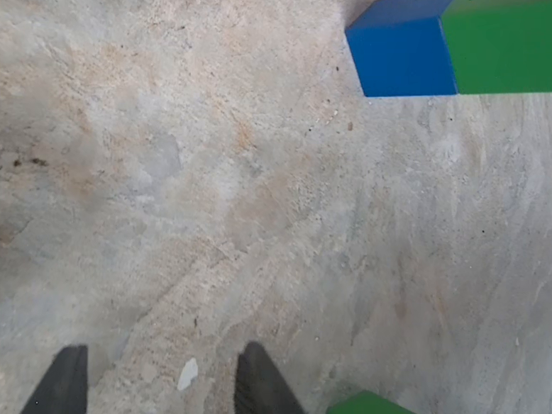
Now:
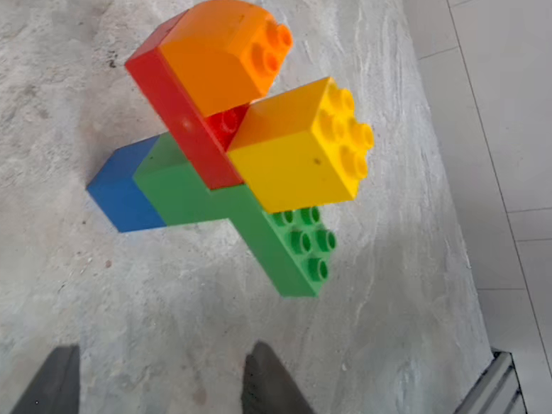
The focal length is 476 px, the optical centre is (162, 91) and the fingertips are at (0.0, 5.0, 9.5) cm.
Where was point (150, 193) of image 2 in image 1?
[454, 45]
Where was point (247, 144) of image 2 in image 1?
out of view
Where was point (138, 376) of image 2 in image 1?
[355, 262]
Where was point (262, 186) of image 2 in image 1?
out of view
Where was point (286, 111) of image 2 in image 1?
out of view
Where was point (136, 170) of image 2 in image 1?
[443, 12]
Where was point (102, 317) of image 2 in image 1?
[336, 182]
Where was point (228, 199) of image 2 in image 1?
out of view
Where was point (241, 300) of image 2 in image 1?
[449, 226]
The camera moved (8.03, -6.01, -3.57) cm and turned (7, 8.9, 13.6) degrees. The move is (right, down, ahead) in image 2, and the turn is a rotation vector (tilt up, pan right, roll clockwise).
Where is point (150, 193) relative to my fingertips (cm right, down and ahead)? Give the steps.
Same point in image 1: (454, 45)
Lens distortion: small
Without the rotation = (454, 45) rotated by (-7, -8.9, -13.6) degrees = (348, 51)
Shift in x = 348 - 150 = 198 px
Pixels from centre = 348 - 162 = 186 px
Depth = (focal length * move right - pixels from centre * move ahead) / shift = (476 * 8.03 - 186 * (-3.57)) / 198 = (3822.28 - (-664.02)) / 198 = 4486.3 / 198 = 22.7 cm
Right of the camera: about -0.6 cm
Down from the camera: about 4.6 cm
From the fingertips = (right, down, depth) - fingertips = (-0.6, 4.6, 22.7) - (0.0, 5.0, 9.5) = (-0.6, -0.4, 13.2) cm
If I closed now, would that point be between the fingertips? no
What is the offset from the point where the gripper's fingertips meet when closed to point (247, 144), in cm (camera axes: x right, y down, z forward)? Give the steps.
Same point in image 1: out of view, so can't triangulate
Depth: about 17.8 cm
Right of the camera = (x - centre x) * depth / focal length = (247 - 162) * 17.8 / 476 = 3.2 cm
Down from the camera = (y - centre y) * depth / focal length = (144 - 91) * 17.8 / 476 = 2.0 cm
From the fingertips = (right, down, depth) - fingertips = (3.2, 2.0, 17.8) - (0.0, 5.0, 9.5) = (3.2, -3.0, 8.3) cm
If I closed now, would that point be between the fingertips? no
